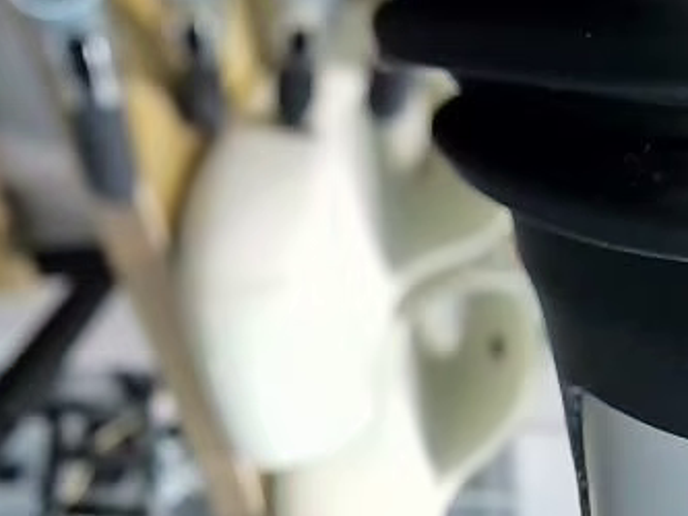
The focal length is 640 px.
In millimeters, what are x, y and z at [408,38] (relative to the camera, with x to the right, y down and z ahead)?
(7, -26, 76)

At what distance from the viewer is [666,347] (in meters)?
0.09

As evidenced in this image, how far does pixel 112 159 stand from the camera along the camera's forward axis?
0.484 ft

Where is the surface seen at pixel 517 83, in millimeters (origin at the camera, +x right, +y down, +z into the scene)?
(20, -21, 78)

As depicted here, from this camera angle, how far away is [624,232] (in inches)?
2.90

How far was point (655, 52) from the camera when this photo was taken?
6.0 centimetres

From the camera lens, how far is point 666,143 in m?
0.07

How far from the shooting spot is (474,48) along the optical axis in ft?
0.23

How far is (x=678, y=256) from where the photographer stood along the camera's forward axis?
0.07 m

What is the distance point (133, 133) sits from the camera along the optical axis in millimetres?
154

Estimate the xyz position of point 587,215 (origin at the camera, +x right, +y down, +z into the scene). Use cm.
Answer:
(2.7, -0.5, 7.5)

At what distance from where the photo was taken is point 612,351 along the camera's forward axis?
0.316 feet
